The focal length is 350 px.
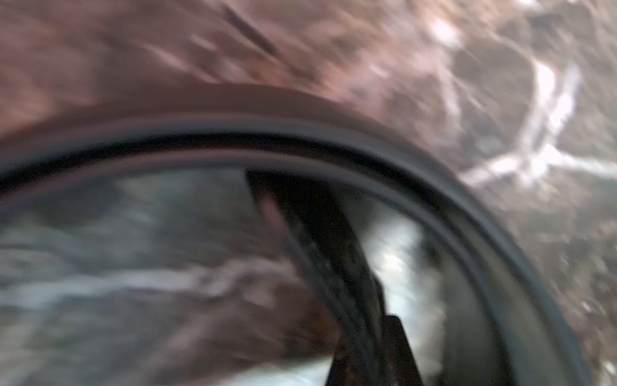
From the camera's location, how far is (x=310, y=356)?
103 millimetres

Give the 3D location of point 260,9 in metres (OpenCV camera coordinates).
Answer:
(-0.010, -0.038, 0.075)

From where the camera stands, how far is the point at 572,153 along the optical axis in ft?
0.297

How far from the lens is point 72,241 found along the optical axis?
0.088 m

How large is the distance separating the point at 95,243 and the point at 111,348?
0.081 ft

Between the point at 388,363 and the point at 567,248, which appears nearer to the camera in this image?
the point at 388,363

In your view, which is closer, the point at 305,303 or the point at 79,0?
the point at 79,0

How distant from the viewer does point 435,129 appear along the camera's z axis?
86 millimetres

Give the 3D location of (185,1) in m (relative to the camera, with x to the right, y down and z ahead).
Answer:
(-0.025, -0.037, 0.074)

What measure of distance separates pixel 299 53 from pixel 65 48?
45mm

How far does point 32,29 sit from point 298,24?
5.0 centimetres

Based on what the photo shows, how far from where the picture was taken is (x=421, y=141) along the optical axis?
0.283ft

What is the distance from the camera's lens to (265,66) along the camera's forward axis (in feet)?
0.258

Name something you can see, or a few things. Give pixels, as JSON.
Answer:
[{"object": "belt", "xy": [366, 137]}]

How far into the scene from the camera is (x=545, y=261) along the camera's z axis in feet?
0.330

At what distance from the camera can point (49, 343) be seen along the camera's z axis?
9.5 cm

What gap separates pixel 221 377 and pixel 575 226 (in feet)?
0.355

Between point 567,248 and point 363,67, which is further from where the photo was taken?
point 567,248
